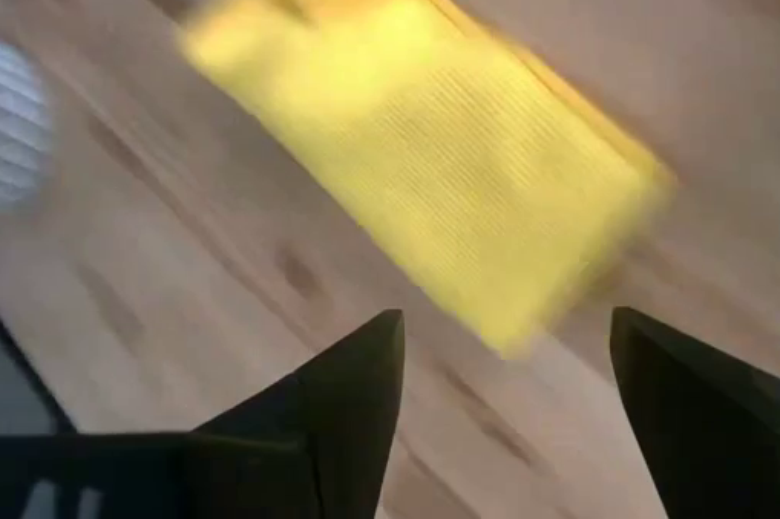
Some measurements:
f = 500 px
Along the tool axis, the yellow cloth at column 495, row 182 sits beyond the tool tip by 9 cm.
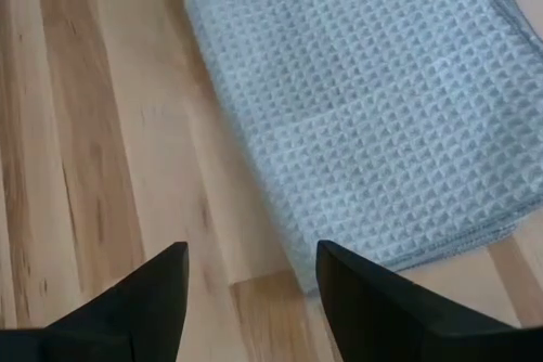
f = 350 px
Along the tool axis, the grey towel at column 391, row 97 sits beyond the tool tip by 11 cm.
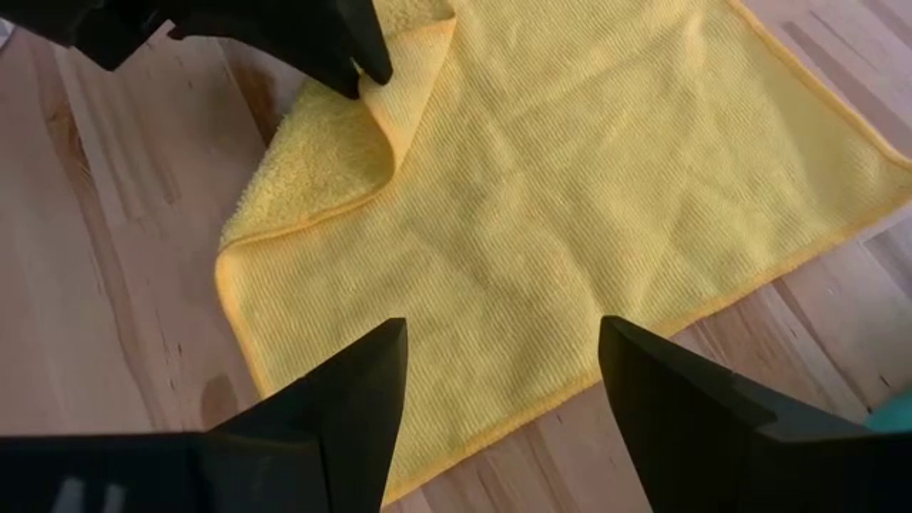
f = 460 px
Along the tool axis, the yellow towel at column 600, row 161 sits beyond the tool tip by 13 cm.
